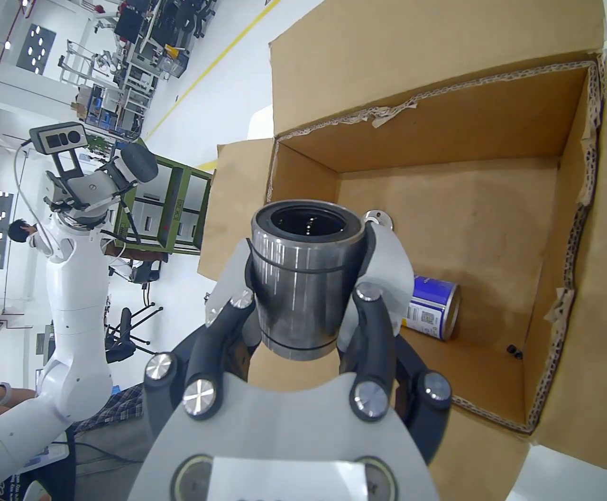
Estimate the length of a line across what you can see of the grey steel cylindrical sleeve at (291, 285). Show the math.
Real span ≈ 7.9 cm
Endpoints: (267, 346), (326, 202)
Span in the image = √((326 − 267)² + (346 − 202)²) = 156 px
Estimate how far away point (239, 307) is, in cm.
8.5
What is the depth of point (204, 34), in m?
3.209
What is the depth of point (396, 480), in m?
0.045
